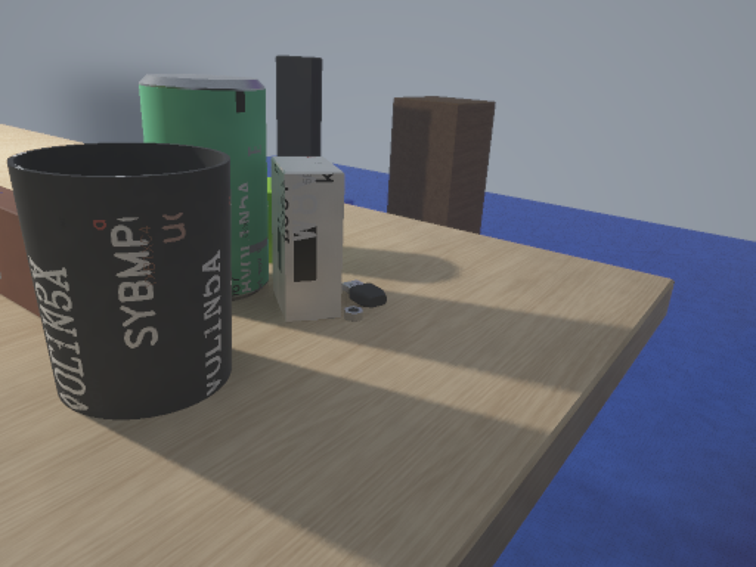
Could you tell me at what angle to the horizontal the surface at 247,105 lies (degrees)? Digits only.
90
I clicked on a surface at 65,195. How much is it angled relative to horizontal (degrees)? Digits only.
88
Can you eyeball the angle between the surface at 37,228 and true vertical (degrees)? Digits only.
2
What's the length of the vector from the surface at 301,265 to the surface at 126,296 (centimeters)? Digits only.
11.1
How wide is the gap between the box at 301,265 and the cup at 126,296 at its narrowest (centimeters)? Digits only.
3.9
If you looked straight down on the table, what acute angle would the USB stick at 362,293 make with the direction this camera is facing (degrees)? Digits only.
37
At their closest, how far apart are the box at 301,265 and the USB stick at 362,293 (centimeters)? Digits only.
1.0
